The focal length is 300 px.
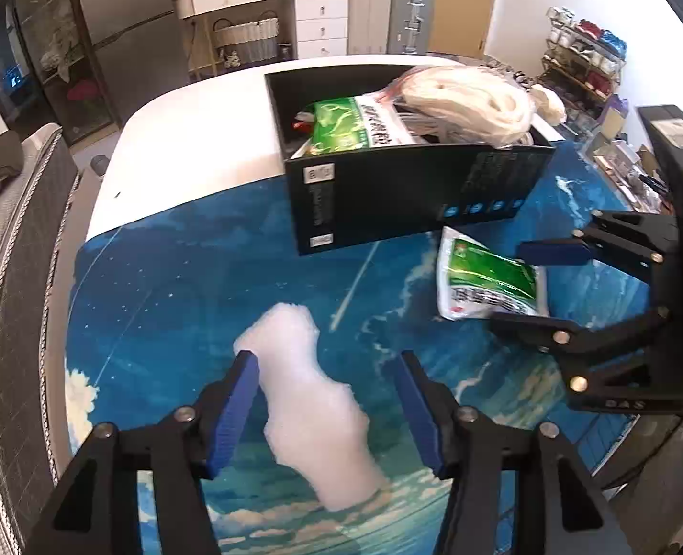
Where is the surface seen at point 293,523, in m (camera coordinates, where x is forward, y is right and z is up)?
(0.098, -0.020, -0.112)

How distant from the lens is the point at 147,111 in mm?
284

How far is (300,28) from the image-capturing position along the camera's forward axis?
1272 mm

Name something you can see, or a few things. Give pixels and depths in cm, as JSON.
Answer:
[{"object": "white tabletop", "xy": [195, 139], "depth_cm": 23.7}, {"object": "pouch", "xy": [487, 281], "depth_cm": 16.0}, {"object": "black box", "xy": [406, 202], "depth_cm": 15.0}, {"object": "blue sky-print mat", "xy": [176, 288], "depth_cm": 15.4}]

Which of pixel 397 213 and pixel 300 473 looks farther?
pixel 397 213

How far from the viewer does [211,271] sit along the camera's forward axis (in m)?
0.161

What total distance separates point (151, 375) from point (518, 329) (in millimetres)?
195

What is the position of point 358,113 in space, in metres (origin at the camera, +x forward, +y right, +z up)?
(0.153, 0.011, 0.096)

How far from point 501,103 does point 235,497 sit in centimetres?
24.6

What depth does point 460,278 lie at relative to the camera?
160 millimetres

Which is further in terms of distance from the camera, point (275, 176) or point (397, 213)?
point (275, 176)

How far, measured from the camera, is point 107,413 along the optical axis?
11.1 cm

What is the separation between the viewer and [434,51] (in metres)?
2.056

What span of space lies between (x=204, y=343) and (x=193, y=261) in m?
0.054

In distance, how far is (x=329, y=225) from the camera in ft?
0.494

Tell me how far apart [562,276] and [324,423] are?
7.61 inches

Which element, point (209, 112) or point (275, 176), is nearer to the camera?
point (275, 176)

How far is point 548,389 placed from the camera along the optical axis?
0.132m
